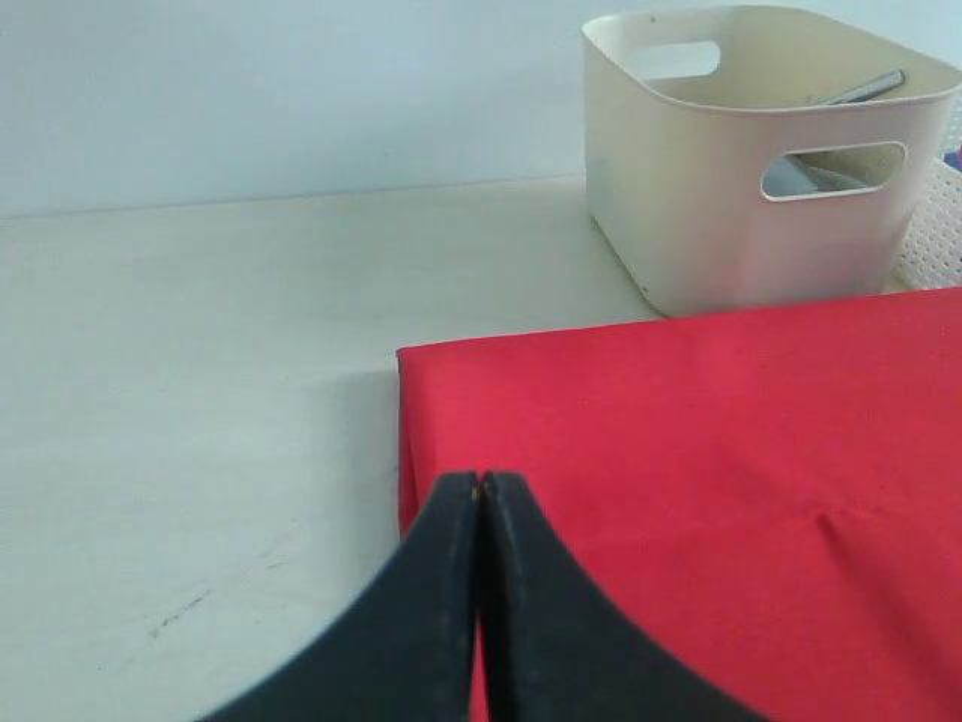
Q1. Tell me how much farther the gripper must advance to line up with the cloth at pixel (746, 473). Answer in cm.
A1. 20.7 cm or so.

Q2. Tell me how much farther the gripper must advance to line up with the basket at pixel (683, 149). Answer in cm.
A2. 31.5 cm or so.

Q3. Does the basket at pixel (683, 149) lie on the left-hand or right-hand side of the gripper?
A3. Right, that's it.

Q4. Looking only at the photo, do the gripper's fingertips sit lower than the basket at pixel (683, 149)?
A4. Yes.

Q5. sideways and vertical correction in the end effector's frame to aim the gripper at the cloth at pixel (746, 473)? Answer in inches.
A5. You'd move 5.0 in to the right and 4.6 in down.

